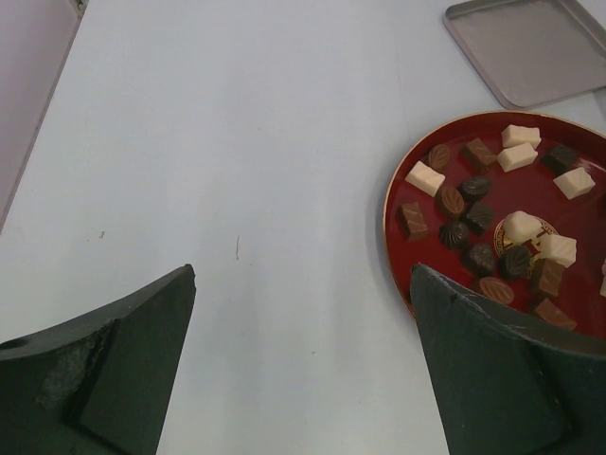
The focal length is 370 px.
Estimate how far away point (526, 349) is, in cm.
7.2
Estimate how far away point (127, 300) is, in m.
0.11
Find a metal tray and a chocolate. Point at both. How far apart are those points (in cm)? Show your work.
Metal tray: pixel (537, 51), depth ~ 48.0 cm
Chocolate: pixel (453, 232), depth ~ 35.6 cm
Difference in the image plane ~ 28.6 cm
Depth difference = 48.0 - 35.6 = 12.4 cm
Distance = sqrt(difference in the image plane**2 + depth difference**2) = sqrt(28.6**2 + 12.4**2) = 31.2 cm
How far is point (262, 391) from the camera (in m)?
0.31
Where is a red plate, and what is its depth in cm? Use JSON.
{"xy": [526, 189], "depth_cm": 39.1}
